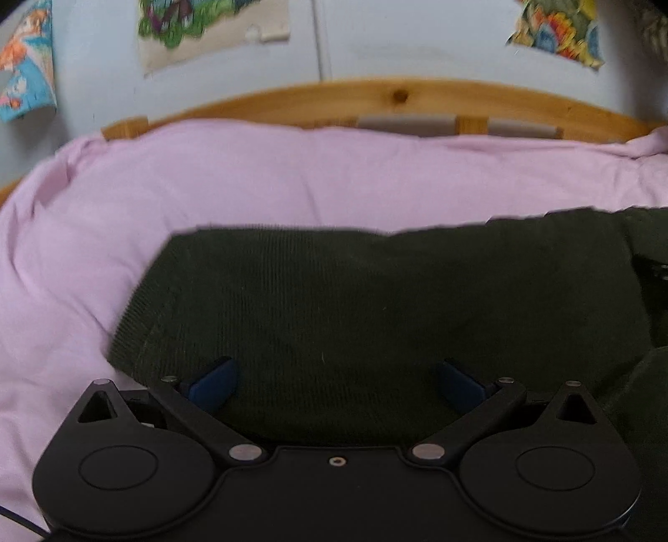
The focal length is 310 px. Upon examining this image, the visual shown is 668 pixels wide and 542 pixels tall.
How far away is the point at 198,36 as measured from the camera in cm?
34.5

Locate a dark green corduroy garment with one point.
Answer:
(376, 300)

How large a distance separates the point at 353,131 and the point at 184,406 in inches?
15.03

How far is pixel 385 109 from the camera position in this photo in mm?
369

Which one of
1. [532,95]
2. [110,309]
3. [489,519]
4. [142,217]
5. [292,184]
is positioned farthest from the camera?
[532,95]

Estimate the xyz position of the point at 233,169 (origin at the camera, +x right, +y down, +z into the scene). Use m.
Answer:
(-0.100, -0.109, 0.265)

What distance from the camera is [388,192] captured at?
1.002 feet

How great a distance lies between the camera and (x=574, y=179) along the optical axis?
0.317 meters

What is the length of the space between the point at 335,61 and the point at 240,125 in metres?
0.199

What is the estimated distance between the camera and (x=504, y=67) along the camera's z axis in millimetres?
373

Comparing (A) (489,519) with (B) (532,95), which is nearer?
(A) (489,519)

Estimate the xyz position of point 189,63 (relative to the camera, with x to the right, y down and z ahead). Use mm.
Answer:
(-249, -370, 371)

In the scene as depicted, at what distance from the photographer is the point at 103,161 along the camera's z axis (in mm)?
258

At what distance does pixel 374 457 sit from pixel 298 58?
51.5 cm

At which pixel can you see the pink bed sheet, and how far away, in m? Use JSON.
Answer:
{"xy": [209, 184], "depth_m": 0.243}

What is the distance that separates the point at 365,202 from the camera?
29.1 centimetres

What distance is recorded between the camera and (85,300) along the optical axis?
13.4 cm

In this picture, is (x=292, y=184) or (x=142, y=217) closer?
(x=142, y=217)

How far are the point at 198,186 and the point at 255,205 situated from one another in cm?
5.5
